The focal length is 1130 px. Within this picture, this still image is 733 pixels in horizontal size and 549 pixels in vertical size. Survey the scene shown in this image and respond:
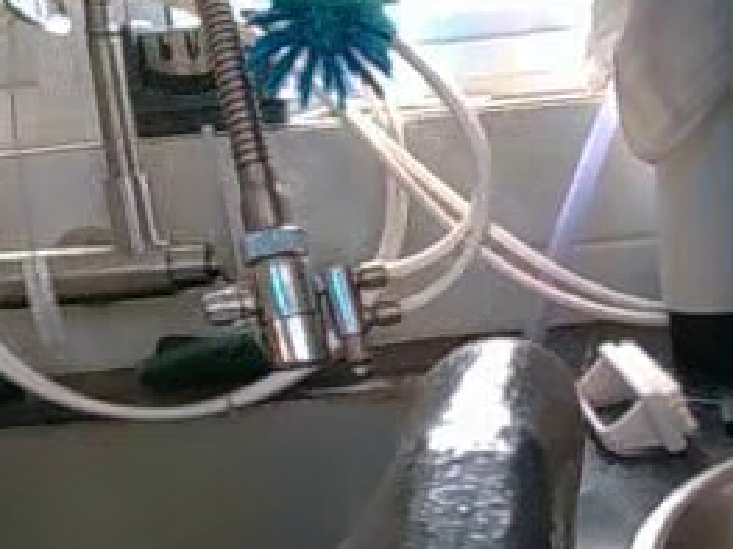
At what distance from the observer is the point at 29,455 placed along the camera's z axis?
2.004 feet

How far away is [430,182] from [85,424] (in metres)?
0.221

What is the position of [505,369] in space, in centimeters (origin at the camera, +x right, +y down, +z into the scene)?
(1.1, 0.8, 9.0)

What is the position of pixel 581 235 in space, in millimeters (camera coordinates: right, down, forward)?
(112, -21, 584)

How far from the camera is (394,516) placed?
0.068 meters

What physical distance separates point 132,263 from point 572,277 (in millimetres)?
227

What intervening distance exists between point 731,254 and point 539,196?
0.506 ft

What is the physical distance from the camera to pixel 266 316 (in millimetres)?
427

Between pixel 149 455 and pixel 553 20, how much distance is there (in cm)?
33.7

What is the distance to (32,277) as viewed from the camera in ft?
1.932

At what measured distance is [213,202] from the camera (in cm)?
62.3

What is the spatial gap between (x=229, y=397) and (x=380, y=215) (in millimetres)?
128

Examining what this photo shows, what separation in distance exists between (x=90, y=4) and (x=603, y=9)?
0.840ft

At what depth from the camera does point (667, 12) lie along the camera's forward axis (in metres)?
0.447

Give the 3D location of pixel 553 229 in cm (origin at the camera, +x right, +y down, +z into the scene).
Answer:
(9.8, -2.4, 58.6)

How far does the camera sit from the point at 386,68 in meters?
0.442

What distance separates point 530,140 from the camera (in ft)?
1.961

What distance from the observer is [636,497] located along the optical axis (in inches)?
13.94
